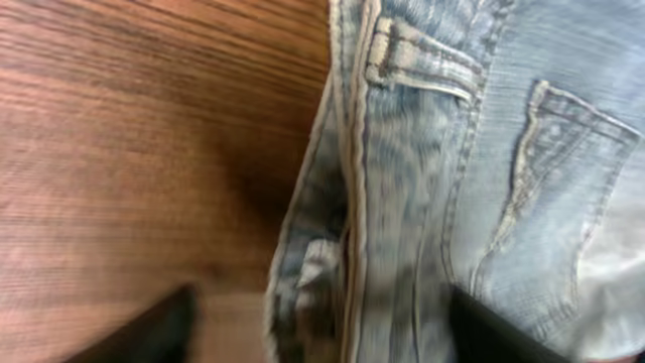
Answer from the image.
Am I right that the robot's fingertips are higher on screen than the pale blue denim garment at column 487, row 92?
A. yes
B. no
B
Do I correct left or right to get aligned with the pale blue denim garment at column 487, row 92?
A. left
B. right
B
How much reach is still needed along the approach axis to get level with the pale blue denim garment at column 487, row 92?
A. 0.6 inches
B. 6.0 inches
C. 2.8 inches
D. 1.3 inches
C
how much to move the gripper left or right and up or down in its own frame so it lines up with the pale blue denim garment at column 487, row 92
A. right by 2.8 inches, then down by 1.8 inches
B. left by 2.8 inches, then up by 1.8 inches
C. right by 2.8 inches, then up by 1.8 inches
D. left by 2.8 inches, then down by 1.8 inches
C
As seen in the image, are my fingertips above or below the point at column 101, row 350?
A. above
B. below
A
